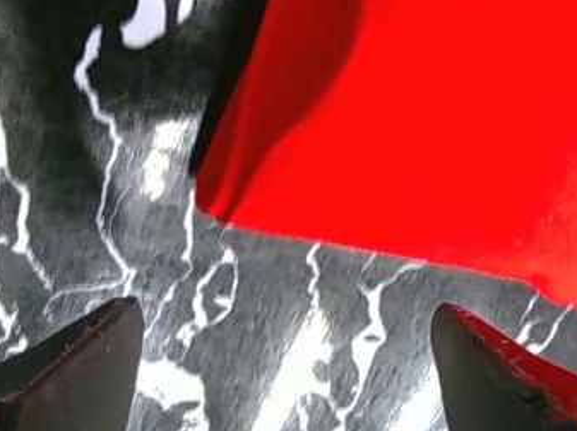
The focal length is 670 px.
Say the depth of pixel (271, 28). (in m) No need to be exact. 0.14 m
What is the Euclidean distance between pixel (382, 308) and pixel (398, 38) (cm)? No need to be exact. 9 cm
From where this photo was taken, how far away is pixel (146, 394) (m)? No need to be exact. 0.20 m
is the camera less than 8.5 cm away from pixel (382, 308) No
